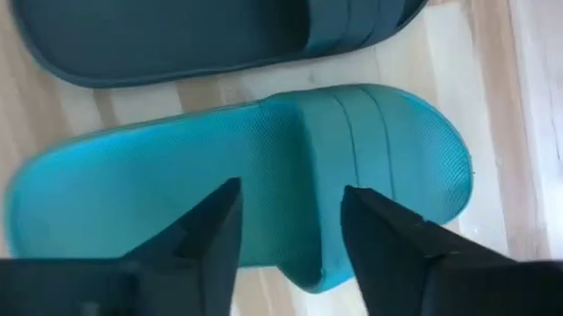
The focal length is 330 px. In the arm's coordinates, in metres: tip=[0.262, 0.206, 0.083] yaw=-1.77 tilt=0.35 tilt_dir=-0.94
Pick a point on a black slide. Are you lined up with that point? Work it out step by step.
Black slide: pixel (198, 7)
Where the gripper would land: (248, 153)
Offset right in the image ≈ -0.024 m
Offset up in the image ≈ 0.076 m
Image right, in the arm's axes = (cos(yaw), sin(yaw)) = (cos(-1.77), sin(-1.77)) = (-0.198, -0.980)
Image up, in the arm's axes = (-sin(yaw), cos(yaw)) = (0.980, -0.198)
Move = offset right × image right + offset up × image up = -0.024 × (-0.198, -0.980) + 0.076 × (0.980, -0.198) = (0.079, 0.008) m
Goal = tip + move = (0.262, 0.206) + (0.079, 0.008) = (0.341, 0.214) m
Distance to move = √(0.079² + 0.008²) = 0.079 m
Lined up (within 0.02 m)? 0.079 ≥ 0.02, so no
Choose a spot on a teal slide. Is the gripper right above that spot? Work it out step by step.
Teal slide: pixel (207, 167)
Where the gripper would land: (248, 153)
Offset right in the image ≈ -0.021 m
Offset up in the image ≈ -0.007 m
Image right, in the arm's axes = (cos(yaw), sin(yaw)) = (cos(-1.77), sin(-1.77)) = (-0.198, -0.980)
Image up, in the arm's axes = (-sin(yaw), cos(yaw)) = (0.980, -0.198)
Move = offset right × image right + offset up × image up = -0.021 × (-0.198, -0.980) + (-0.007) × (0.980, -0.198) = (-0.003, 0.022) m
Goal = tip + move = (0.262, 0.206) + (-0.003, 0.022) = (0.259, 0.228) m
Distance to move = √((-0.003)² + 0.022²) = 0.022 m
Lined up (within 0.02 m)? 0.022 ≥ 0.02, so no
